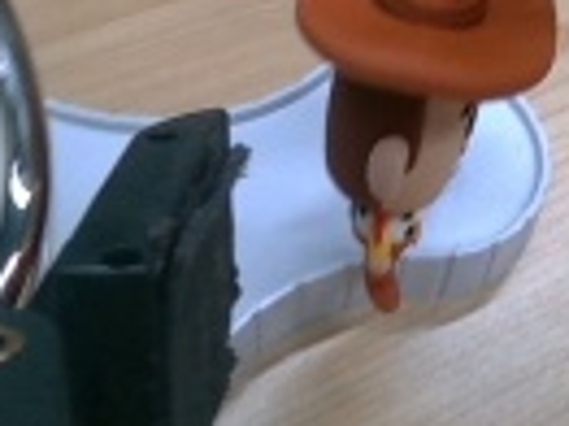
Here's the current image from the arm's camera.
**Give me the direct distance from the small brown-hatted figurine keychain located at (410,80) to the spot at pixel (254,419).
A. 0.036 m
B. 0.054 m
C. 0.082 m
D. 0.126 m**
C. 0.082 m

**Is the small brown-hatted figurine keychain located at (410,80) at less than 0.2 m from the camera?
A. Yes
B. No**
A. Yes

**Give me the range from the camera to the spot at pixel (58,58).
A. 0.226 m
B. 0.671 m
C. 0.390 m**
A. 0.226 m

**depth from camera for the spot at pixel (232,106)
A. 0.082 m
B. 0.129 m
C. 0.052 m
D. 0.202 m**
D. 0.202 m

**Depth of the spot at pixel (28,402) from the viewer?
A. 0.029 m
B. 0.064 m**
B. 0.064 m

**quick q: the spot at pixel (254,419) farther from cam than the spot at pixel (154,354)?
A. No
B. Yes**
B. Yes

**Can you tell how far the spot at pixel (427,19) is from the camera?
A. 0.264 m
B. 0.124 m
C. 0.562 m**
B. 0.124 m

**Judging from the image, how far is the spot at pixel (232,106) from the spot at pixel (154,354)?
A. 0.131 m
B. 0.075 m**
A. 0.131 m

